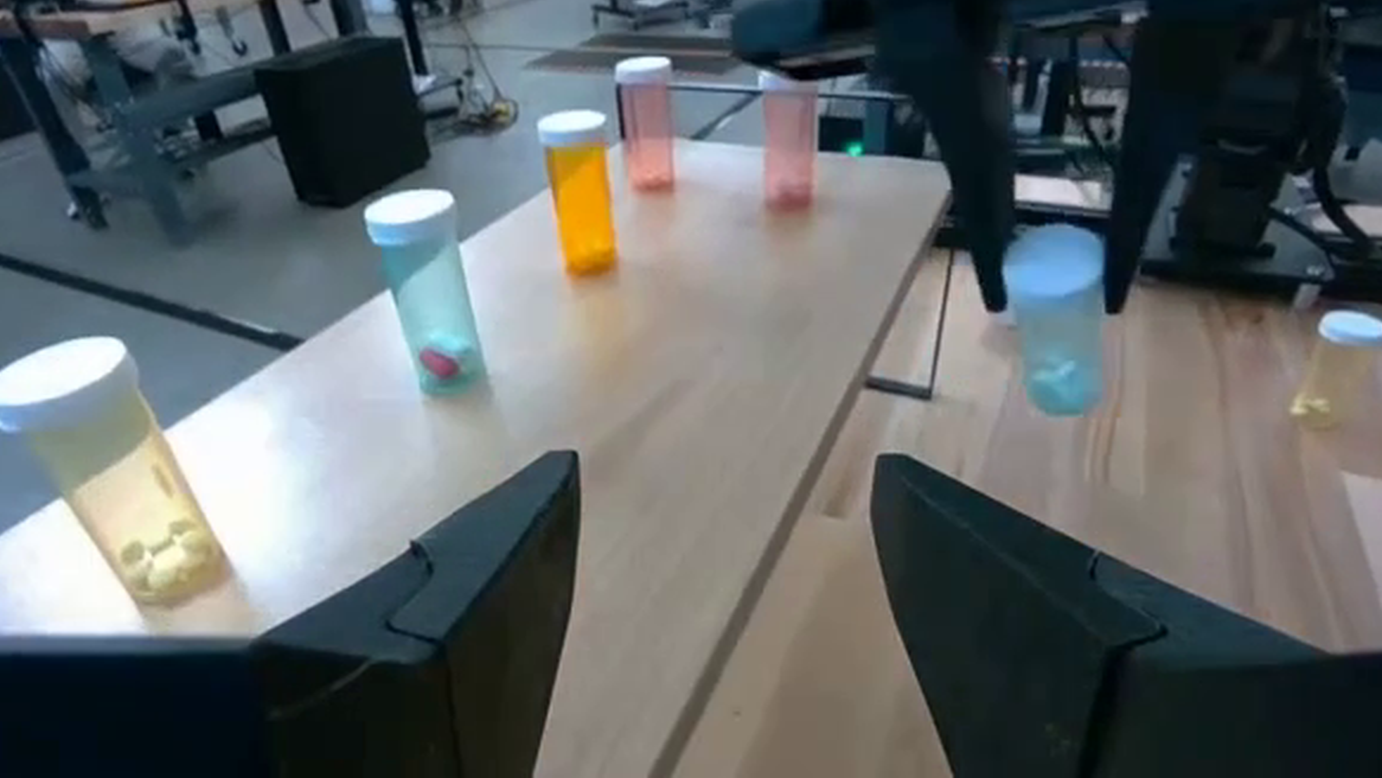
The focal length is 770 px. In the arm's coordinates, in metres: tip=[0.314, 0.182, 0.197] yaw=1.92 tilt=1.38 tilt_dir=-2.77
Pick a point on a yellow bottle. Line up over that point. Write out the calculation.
Yellow bottle: pixel (574, 138)
Going straight down, the gripper lands at: (755, 751)
Error right in the image ≈ -0.048 m
Error up in the image ≈ 0.205 m
Image right, in the arm's axes = (cos(yaw), sin(yaw)) = (cos(1.92), sin(1.92)) = (-0.342, 0.940)
Image up, in the arm's axes = (-sin(yaw), cos(yaw)) = (-0.940, -0.342)
Move = error right × image right + error up × image up = -0.048 × (-0.342, 0.940) + 0.205 × (-0.940, -0.342) = (-0.176, -0.115) m
Target = tip + move = (0.314, 0.182) + (-0.176, -0.115) = (0.138, 0.067) m
Length of the move = √((-0.176)² + (-0.115)²) = 0.210 m
Lined up to begin with (within 0.02 m)? 0.210 ≥ 0.02, so no
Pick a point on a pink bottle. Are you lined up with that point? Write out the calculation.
Pink bottle: pixel (643, 74)
Going straight down, the gripper lands at: (755, 751)
Error right in the image ≈ -0.024 m
Error up in the image ≈ 0.298 m
Image right, in the arm's axes = (cos(yaw), sin(yaw)) = (cos(1.92), sin(1.92)) = (-0.342, 0.940)
Image up, in the arm's axes = (-sin(yaw), cos(yaw)) = (-0.940, -0.342)
Move = error right × image right + error up × image up = -0.024 × (-0.342, 0.940) + 0.298 × (-0.940, -0.342) = (-0.272, -0.124) m
Target = tip + move = (0.314, 0.182) + (-0.272, -0.124) = (0.042, 0.058) m
Length of the move = √((-0.272)² + (-0.124)²) = 0.299 m
Lined up (within 0.02 m)? 0.299 ≥ 0.02, so no
